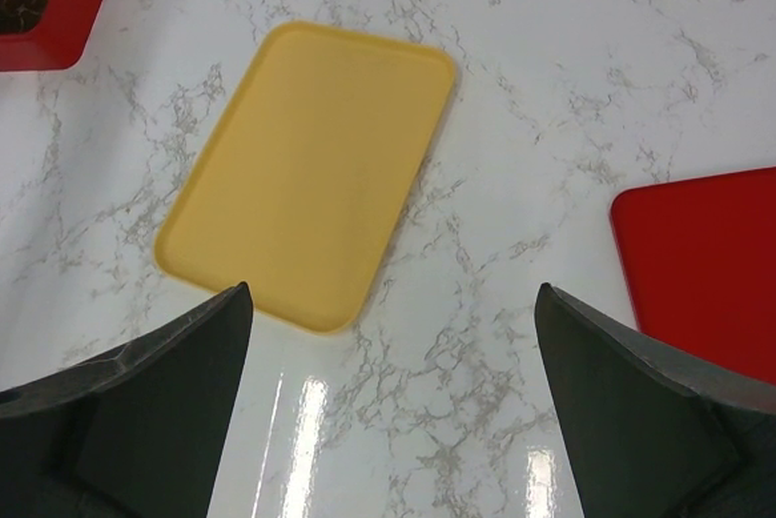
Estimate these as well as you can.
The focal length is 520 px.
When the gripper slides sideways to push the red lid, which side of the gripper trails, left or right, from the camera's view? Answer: Left.
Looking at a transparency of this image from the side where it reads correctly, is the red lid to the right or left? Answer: Right.
